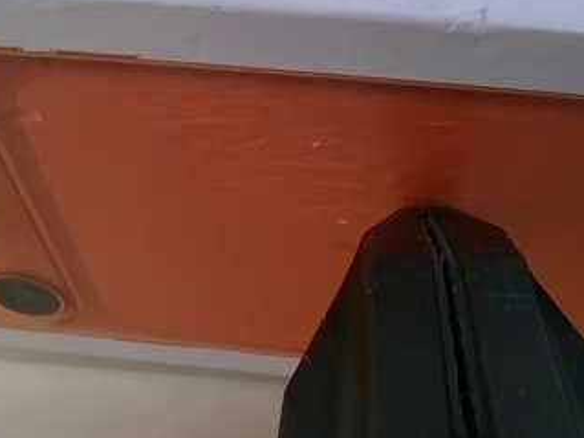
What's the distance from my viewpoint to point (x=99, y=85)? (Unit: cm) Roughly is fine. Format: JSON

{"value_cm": 9}

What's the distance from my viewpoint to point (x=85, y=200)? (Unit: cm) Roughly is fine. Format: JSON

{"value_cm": 11}

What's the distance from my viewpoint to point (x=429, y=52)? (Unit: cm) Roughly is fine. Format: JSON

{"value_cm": 8}

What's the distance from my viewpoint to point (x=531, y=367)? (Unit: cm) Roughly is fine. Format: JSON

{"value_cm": 6}

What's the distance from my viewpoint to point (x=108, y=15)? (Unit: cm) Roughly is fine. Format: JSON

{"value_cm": 8}

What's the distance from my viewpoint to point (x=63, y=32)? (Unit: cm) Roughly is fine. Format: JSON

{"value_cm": 8}

